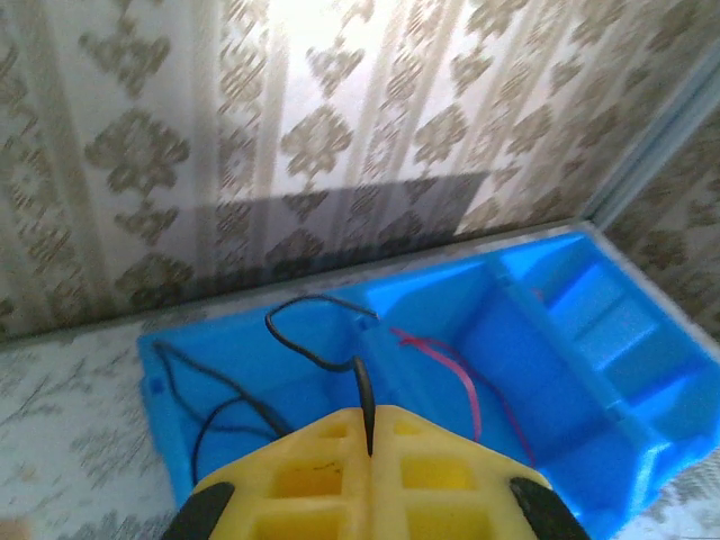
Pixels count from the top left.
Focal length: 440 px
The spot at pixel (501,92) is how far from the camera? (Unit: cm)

44.6

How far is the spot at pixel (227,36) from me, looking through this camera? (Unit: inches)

11.1

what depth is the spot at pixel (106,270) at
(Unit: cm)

37.3

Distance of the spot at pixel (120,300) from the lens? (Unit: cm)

40.7

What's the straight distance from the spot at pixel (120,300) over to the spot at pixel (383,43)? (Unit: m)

0.324

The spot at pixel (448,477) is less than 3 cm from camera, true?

no

